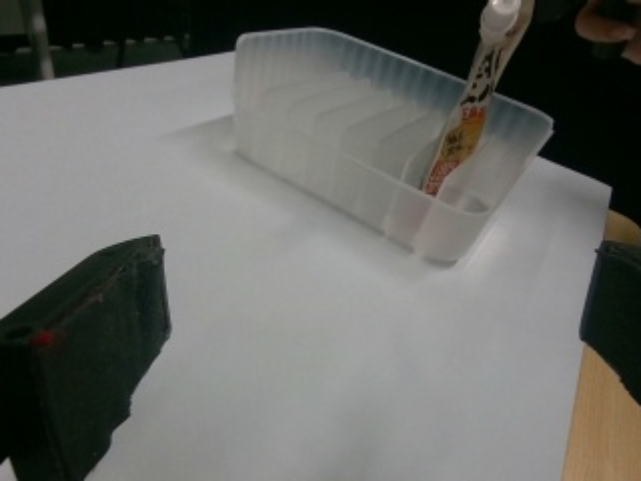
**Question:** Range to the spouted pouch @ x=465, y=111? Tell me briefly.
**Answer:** Somewhere near 294 millimetres.

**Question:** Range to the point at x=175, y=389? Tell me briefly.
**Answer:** Somewhere near 200 millimetres.

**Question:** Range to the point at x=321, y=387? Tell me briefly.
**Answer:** Somewhere near 215 millimetres.

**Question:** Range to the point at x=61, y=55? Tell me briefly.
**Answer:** Somewhere near 2099 millimetres.

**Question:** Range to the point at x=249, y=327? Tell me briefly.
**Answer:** Somewhere near 236 millimetres.

